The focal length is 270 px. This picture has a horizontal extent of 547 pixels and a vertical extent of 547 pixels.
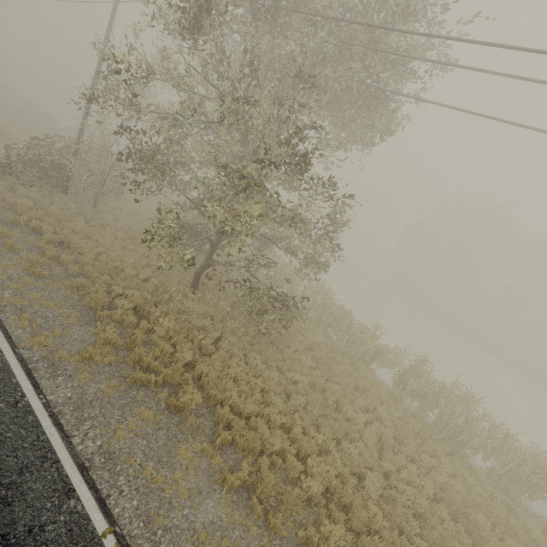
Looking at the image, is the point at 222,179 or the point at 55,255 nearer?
the point at 222,179

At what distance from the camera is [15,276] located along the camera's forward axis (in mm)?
9352

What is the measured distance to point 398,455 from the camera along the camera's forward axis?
9.70 metres

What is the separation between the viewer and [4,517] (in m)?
4.34

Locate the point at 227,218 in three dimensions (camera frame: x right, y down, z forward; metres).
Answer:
(-1.29, -1.55, 7.70)

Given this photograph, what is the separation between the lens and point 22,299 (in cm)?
860

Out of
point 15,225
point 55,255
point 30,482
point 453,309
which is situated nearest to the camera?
point 30,482

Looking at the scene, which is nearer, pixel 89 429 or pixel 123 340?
pixel 89 429

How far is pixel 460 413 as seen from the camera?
11094mm

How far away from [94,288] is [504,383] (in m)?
32.2

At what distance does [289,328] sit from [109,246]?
10.1 m

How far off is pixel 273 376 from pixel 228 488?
4027 millimetres

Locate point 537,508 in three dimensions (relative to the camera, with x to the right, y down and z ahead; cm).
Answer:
(1064, 947, 1104)

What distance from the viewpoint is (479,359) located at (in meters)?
27.5

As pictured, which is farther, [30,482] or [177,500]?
[177,500]

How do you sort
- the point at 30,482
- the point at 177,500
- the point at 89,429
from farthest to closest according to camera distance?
the point at 89,429, the point at 177,500, the point at 30,482

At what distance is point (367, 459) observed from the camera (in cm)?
922

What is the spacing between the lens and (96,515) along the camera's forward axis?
4.86m
